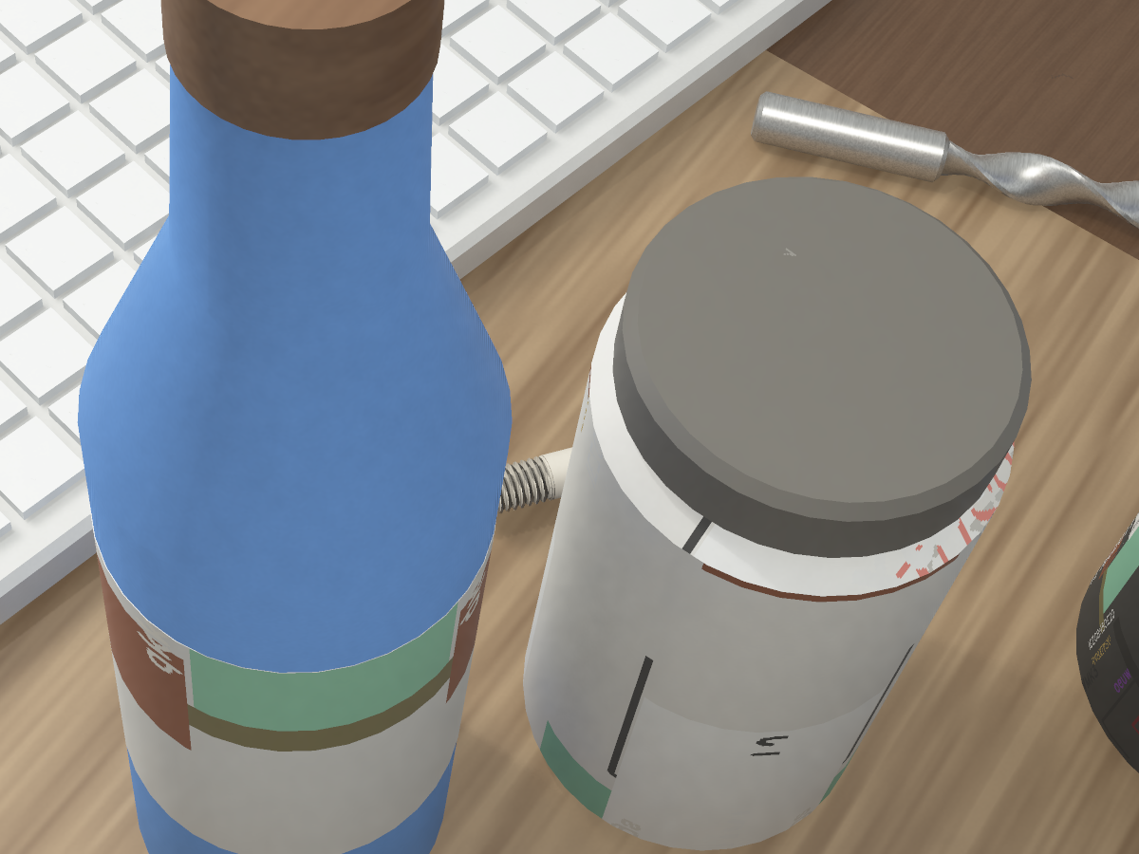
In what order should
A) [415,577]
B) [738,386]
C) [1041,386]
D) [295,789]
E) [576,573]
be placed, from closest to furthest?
[415,577] → [738,386] → [295,789] → [576,573] → [1041,386]

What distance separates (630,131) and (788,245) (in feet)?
0.57

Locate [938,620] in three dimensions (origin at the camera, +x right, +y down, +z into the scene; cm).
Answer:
(7.8, 4.1, 44.6)

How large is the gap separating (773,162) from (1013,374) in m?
0.20

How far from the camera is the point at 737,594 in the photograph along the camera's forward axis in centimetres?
32.0

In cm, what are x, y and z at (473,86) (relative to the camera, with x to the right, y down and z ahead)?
(-2.2, -7.9, 48.7)

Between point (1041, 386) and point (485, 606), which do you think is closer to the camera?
point (485, 606)

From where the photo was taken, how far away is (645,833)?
403mm

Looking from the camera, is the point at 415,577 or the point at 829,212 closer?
the point at 415,577

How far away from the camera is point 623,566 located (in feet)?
1.10

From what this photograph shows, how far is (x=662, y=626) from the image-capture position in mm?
339

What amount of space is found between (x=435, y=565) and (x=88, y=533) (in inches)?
6.13

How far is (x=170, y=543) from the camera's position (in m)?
0.28

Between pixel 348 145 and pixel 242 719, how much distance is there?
11.6cm

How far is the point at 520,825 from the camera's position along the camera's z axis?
0.41 m

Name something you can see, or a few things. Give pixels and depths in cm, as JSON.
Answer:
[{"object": "jar", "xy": [766, 503], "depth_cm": 30.3}]

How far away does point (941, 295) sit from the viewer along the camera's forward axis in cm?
32.4

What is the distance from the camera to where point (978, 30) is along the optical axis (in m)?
0.54
